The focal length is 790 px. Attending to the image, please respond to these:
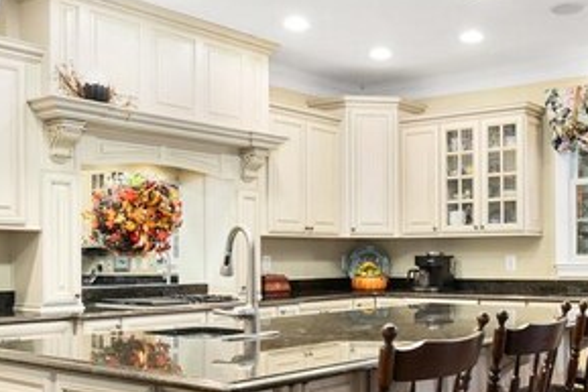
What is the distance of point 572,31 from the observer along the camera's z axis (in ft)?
17.8

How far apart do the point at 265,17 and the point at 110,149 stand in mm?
1332

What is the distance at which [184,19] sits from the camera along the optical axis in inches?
210

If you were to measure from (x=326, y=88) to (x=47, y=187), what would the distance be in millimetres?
3042

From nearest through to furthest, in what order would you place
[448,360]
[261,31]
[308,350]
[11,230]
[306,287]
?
[448,360] → [308,350] → [11,230] → [261,31] → [306,287]

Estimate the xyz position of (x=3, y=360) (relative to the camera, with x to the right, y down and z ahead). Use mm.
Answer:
(-872, 507, 2525)

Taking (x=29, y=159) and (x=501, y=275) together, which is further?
(x=501, y=275)

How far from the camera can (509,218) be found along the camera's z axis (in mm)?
6097

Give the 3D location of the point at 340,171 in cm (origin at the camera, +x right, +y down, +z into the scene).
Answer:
(40, -20, 667)

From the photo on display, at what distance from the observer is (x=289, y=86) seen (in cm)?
677

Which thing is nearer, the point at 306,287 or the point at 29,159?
the point at 29,159

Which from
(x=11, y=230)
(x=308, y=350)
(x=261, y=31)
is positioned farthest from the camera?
(x=261, y=31)

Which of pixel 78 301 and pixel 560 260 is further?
pixel 560 260

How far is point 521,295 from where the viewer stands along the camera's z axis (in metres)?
5.79

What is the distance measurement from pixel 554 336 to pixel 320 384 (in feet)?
2.64

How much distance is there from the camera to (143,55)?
5.15 meters

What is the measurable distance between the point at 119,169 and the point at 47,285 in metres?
1.09

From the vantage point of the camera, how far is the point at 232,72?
222 inches

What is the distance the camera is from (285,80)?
6.73 meters

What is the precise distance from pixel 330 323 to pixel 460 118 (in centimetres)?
359

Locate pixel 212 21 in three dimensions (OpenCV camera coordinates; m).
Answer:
(-0.52, -1.15, 5.51)

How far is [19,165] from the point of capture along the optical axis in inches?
183

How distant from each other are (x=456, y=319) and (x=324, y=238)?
11.0 feet
